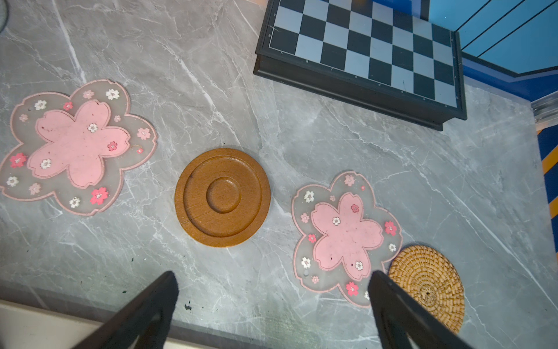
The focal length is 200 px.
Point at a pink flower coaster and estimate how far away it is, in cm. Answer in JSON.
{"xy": [351, 239], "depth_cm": 25.2}
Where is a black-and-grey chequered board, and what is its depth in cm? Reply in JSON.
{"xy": [357, 37], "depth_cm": 28.8}
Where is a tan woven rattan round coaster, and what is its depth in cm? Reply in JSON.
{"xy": [423, 272], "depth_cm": 25.3}
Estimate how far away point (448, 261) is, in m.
0.261
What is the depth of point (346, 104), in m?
0.303
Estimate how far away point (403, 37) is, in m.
0.304
